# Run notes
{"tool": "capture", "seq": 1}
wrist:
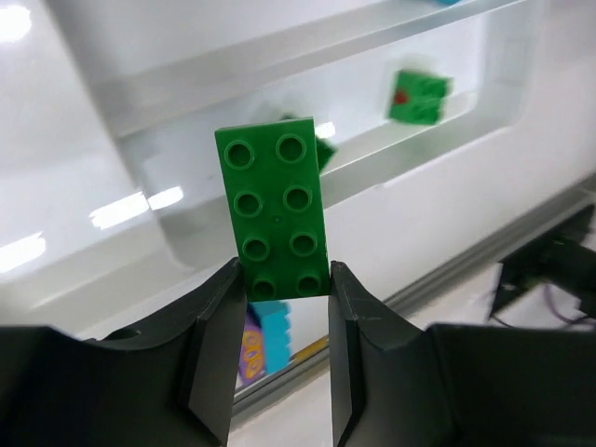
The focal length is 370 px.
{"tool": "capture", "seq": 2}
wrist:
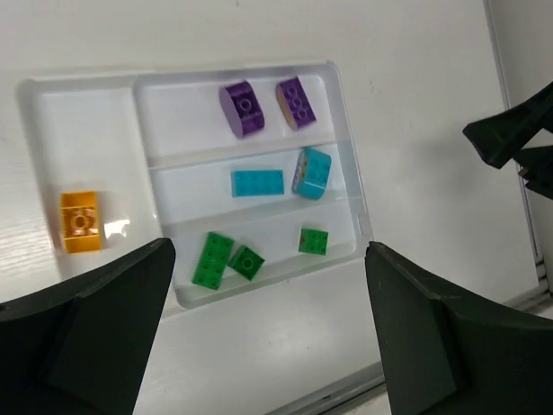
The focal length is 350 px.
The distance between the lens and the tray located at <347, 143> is 481 mm.
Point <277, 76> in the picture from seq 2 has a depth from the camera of 470 mm.
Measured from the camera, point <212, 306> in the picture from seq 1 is 94 mm away.
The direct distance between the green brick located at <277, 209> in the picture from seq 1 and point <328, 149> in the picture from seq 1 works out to 106 mm.
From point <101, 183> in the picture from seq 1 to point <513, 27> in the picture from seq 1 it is 279 mm.
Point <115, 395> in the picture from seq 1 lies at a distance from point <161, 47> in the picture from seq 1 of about 167 mm.
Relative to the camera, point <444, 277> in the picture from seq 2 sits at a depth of 572 mm.
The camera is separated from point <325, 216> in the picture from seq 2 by 491 mm.
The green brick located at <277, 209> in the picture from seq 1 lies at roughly 122 mm from the camera.
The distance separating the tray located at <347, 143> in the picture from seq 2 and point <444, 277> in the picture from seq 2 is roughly 284 mm.
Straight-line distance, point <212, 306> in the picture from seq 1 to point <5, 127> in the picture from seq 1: 141 mm.
